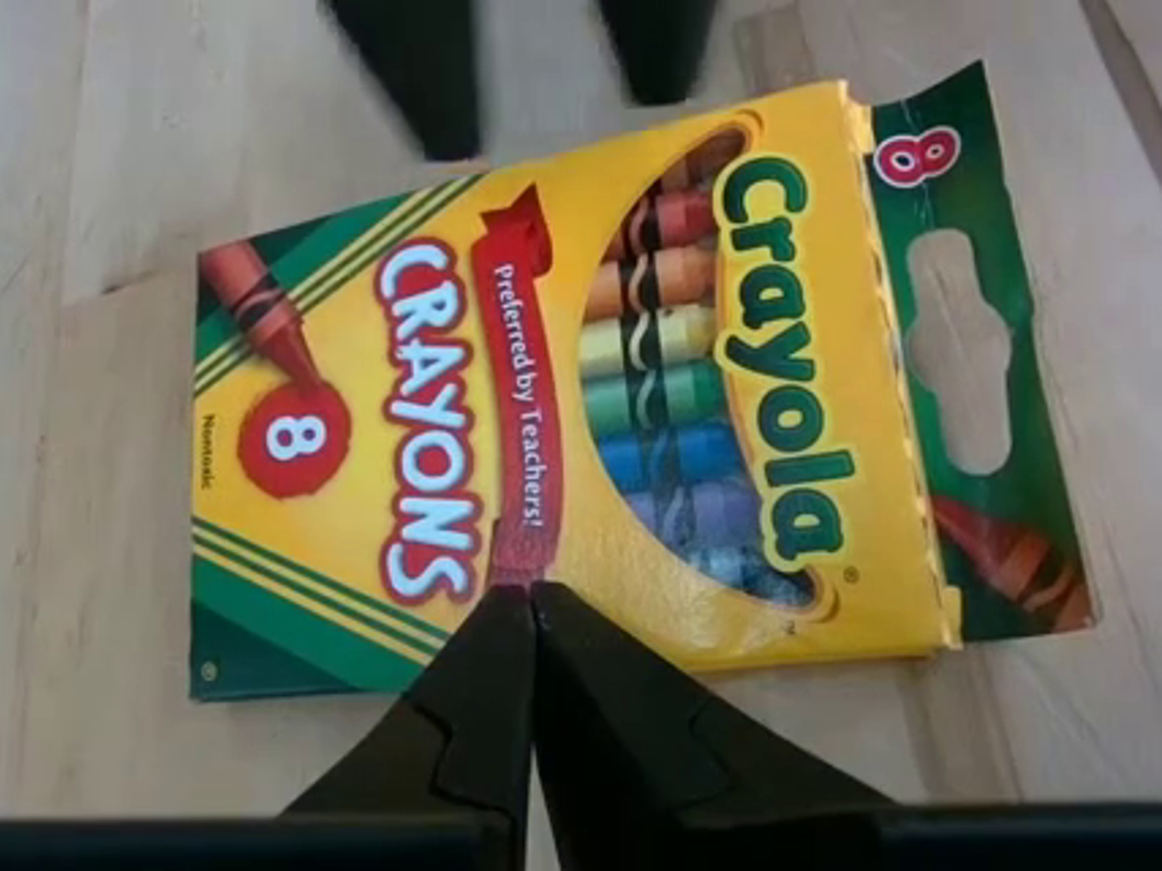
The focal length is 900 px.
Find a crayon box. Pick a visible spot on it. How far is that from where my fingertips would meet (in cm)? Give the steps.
Where the fingertips would meet: pixel (548, 638), depth ≈ 10.9 cm
Crayon box: pixel (556, 376), depth ≈ 10.2 cm
Forward = object depth − fingertip depth = 10.2 − 10.9 = -0.7 cm
Right of the fingertips ≈ 0.0 cm
Down from the fingertips ≈ -3.1 cm
Total distance = √(forward² + right² + down²) = √((-0.7)² + 0.0² + (-3.1)²) = 3.2 cm
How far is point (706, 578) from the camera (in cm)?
9.6
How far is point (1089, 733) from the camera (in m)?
0.086
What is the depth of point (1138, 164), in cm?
10.0
